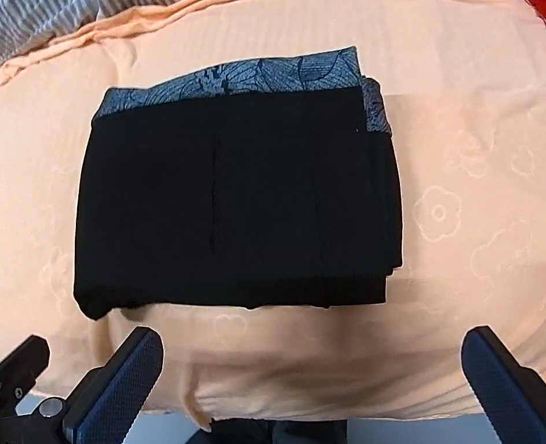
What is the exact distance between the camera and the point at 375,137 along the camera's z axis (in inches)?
10.10

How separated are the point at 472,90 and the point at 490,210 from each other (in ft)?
0.418

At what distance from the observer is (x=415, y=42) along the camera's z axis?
32.9 centimetres

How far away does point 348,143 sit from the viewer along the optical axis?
0.247 meters

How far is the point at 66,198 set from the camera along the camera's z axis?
1.274ft

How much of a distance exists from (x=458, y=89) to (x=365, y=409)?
1.065 ft

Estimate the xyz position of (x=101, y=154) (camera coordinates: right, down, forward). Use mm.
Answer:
(-152, -58, 288)

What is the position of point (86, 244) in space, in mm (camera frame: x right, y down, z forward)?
(-166, 19, 289)

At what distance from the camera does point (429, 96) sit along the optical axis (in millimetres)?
312

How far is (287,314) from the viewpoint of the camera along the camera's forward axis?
0.963 feet

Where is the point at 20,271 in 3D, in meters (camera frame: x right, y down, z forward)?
(-0.336, 0.063, 0.386)

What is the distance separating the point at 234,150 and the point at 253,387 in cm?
20.8

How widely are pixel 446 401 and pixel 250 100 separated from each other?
0.313 meters

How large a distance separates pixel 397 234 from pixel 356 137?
0.079 meters

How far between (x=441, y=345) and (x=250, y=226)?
190 mm

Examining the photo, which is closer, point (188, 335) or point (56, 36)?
point (188, 335)

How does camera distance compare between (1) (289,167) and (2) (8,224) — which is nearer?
(1) (289,167)

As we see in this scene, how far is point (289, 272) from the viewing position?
9.61 inches

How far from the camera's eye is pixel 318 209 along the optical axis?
0.802ft

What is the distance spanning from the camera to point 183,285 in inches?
10.29

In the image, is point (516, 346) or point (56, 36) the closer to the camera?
point (516, 346)
